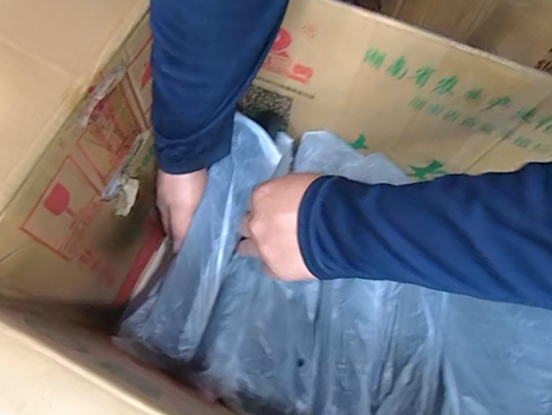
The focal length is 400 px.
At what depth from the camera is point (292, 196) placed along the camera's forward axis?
1.034ft

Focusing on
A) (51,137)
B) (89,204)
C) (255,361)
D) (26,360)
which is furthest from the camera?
(255,361)

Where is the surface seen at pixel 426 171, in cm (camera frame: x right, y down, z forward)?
(16.5, -4.0, 46.3)

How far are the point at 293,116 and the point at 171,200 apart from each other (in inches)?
6.80

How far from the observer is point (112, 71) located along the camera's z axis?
0.960ft

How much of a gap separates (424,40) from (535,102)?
0.099 m

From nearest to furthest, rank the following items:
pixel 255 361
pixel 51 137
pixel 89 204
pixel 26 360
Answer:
pixel 26 360 → pixel 51 137 → pixel 89 204 → pixel 255 361

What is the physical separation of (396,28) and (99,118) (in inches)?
9.60

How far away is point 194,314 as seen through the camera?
383mm

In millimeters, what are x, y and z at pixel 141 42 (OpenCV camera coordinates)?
(-109, -133, 319)

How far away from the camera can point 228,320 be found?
0.393 meters

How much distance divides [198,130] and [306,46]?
124 mm

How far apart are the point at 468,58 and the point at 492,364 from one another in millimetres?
267

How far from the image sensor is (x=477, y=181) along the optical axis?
0.788ft

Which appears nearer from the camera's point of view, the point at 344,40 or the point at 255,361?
the point at 344,40

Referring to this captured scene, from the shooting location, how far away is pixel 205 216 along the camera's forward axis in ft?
1.332

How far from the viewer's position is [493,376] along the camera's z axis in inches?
14.90

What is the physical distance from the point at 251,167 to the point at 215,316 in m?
0.153

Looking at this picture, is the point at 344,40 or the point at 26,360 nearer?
the point at 26,360

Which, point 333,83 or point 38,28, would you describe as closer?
point 38,28

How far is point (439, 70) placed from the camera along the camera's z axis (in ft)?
1.124

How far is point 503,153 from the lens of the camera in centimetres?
39.0

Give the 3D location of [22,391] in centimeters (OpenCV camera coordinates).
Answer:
(-13.5, 9.7, 20.4)
